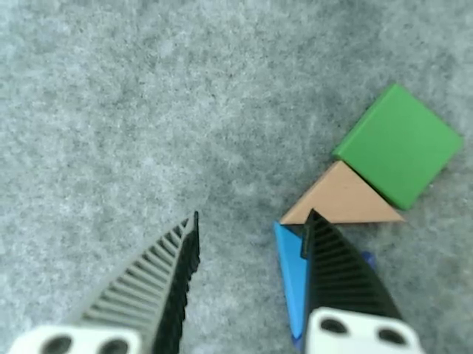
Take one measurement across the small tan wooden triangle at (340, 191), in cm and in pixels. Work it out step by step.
Actual span ≈ 2.4 cm
Edge pixels: (340, 161), (341, 223)
Apparent span = √((341 - 340)² + (223 - 161)²) = 62 px
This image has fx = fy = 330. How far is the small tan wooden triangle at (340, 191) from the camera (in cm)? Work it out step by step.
Depth = focal length · actual span / apparent span = 330 · 2.4 / 62 = 12.8 cm
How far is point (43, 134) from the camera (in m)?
0.135
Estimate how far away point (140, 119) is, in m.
0.136
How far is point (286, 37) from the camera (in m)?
0.135
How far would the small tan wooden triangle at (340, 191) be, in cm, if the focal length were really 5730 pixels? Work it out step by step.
Depth = focal length · actual span / apparent span = 5730 · 2.4 / 62 = 221.8 cm
